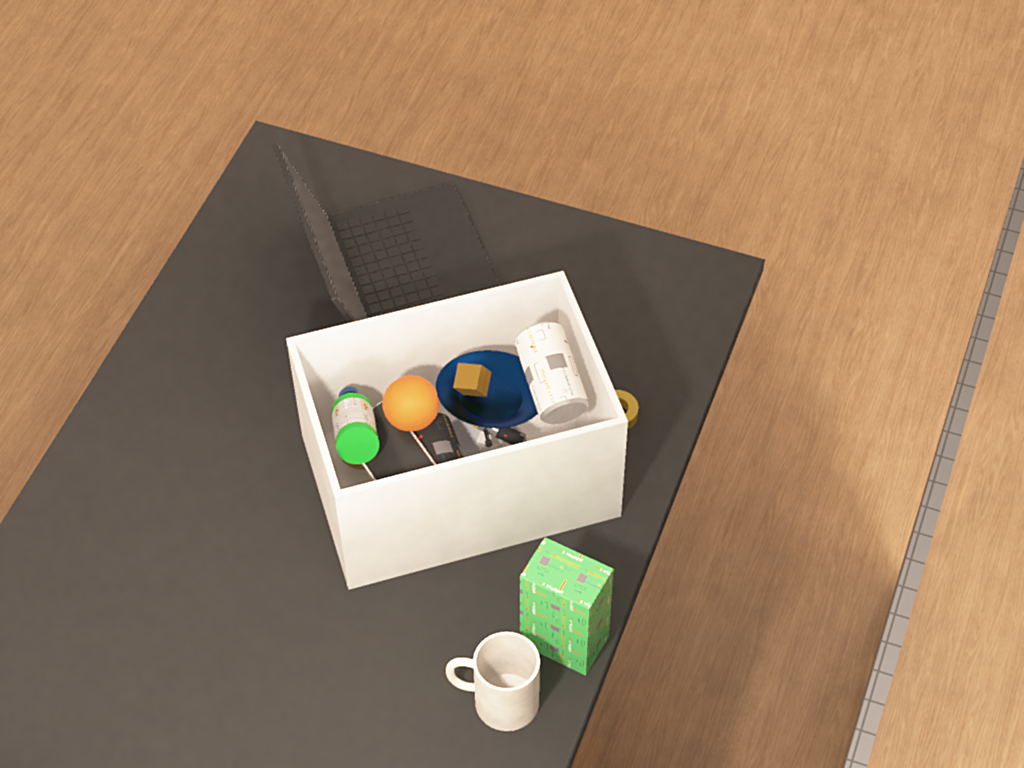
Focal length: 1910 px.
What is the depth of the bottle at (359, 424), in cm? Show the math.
Physical span ≈ 5.2 cm
Opposite edges: (334, 428), (374, 422)
Span in pixels = √((374 - 334)² + (428 - 422)²) = 40 px
Depth = focal length × physical span / span in pixels = 1910 × 5.2 / 40 = 248.3 cm
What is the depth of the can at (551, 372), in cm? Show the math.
Physical span ≈ 13.2 cm
Opposite edges: (535, 324), (567, 420)
Span in pixels = √((567 - 535)² + (420 - 324)²) = 101 px
Depth = focal length × physical span / span in pixels = 1910 × 13.2 / 101 = 249.6 cm
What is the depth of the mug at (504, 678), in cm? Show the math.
Physical span ≈ 11.2 cm
Opposite edges: (478, 647), (534, 714)
Span in pixels = √((534 - 478)² + (714 - 647)²) = 87 px
Depth = focal length × physical span / span in pixels = 1910 × 11.2 / 87 = 245.9 cm
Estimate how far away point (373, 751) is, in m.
2.37
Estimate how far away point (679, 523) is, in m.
3.50
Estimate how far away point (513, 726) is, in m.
2.38
